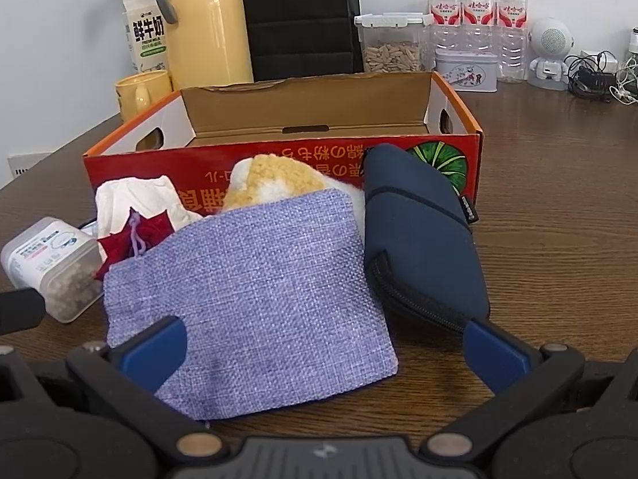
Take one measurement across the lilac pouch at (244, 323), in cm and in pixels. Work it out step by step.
True size ≈ 9.6 cm
Edges: (213, 216), (269, 409)
Size in the image = √((269 - 213)² + (409 - 216)²) = 201 px
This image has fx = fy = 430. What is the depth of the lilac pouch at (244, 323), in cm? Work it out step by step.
Depth = focal length × true size / size in the image = 430 × 9.6 / 201 = 20.5 cm
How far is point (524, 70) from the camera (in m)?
0.715
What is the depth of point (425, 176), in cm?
25.9
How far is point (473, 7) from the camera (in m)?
0.666
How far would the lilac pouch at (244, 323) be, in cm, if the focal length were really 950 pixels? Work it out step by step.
Depth = focal length × true size / size in the image = 950 × 9.6 / 201 = 45.4 cm
